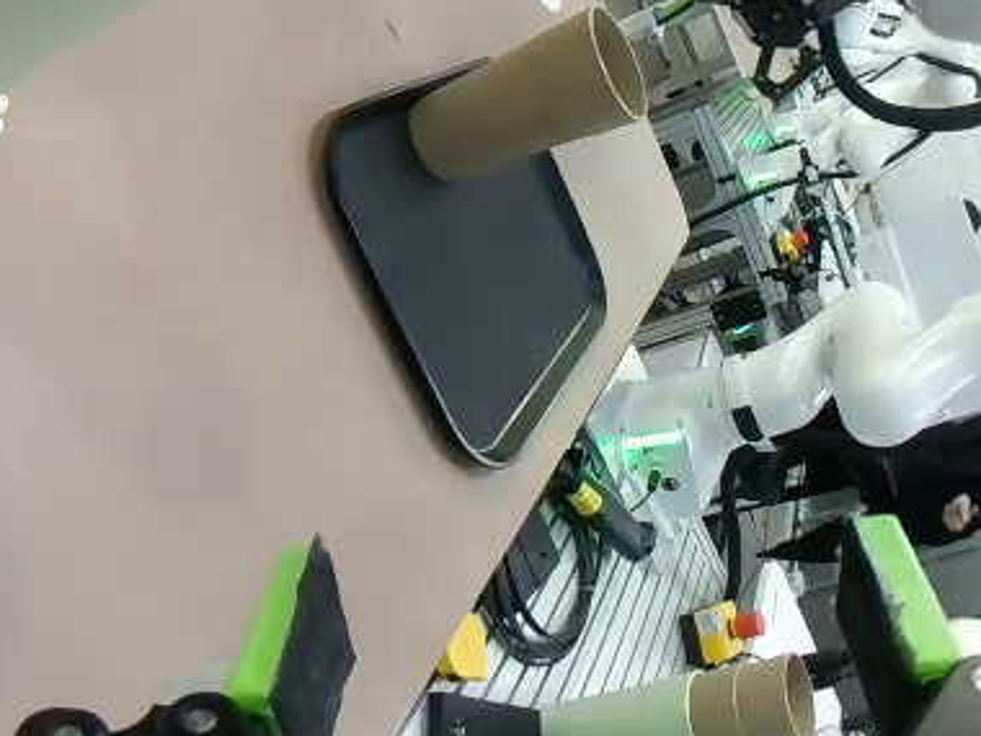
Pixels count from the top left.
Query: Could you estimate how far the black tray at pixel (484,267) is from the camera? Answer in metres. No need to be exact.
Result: approximately 0.69 metres
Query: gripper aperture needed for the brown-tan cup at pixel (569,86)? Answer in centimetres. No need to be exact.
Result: approximately 7 centimetres
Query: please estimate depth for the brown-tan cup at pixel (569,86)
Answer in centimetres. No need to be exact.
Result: approximately 60 centimetres
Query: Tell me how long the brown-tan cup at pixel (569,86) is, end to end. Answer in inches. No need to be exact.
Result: approximately 7 inches
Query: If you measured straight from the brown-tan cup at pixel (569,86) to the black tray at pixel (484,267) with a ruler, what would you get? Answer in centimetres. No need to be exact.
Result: approximately 17 centimetres
